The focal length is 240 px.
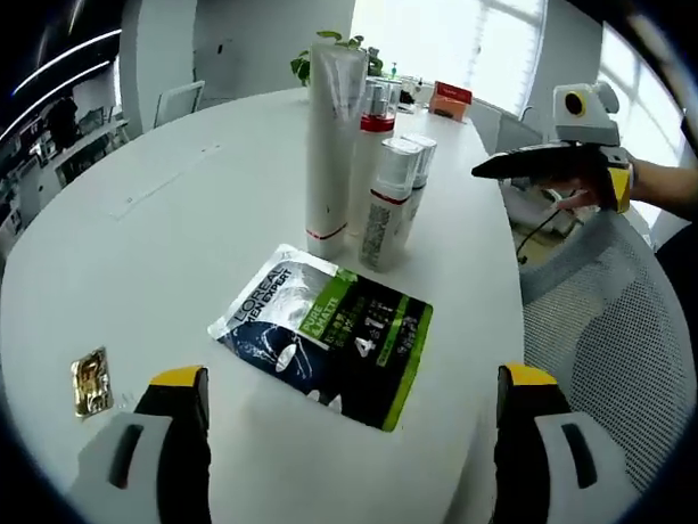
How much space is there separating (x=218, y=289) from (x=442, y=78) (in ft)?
8.066

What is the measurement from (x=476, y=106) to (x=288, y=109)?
1.892 m

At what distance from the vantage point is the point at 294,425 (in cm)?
13.4

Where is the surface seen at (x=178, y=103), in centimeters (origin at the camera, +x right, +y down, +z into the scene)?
(-81.6, -75.1, 73.3)

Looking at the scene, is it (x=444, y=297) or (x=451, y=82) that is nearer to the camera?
(x=444, y=297)

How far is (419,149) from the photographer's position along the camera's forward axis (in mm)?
162

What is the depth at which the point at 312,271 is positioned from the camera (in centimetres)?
22.2

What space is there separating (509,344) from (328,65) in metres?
0.278

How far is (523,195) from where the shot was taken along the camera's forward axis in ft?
4.492

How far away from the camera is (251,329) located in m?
0.175

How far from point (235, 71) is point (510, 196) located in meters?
3.249

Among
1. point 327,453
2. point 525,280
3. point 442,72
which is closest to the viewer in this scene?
point 327,453

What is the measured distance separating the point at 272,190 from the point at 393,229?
0.202m

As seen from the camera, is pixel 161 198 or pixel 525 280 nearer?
pixel 525 280

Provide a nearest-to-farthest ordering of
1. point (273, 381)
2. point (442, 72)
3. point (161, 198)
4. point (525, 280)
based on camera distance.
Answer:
point (273, 381)
point (525, 280)
point (161, 198)
point (442, 72)

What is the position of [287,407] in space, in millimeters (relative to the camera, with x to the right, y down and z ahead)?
(-43, 101, 142)

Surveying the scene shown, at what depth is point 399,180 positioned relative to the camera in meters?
0.169

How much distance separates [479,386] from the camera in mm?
163

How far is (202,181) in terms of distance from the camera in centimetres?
32.6

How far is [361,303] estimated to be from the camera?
0.674 ft

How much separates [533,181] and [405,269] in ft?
0.597

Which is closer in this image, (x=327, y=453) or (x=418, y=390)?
(x=327, y=453)

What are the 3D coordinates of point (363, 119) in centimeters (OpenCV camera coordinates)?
(1.2, -12.1, 17.9)
